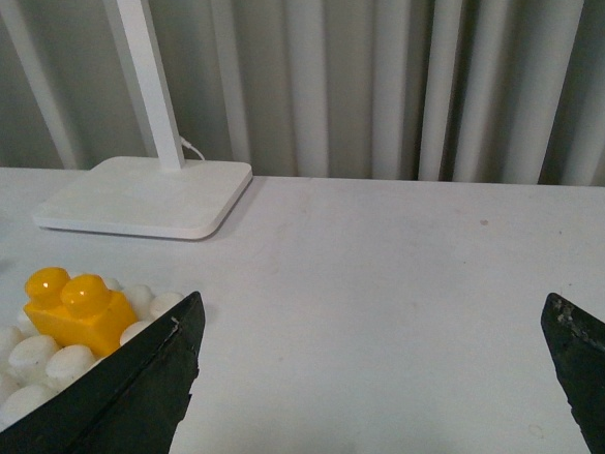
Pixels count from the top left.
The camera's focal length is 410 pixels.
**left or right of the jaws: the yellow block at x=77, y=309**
left

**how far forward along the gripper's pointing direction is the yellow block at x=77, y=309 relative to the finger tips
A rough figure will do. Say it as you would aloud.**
one hundred nine millimetres

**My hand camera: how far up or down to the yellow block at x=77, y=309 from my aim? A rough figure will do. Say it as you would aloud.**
down by one hundred seven millimetres

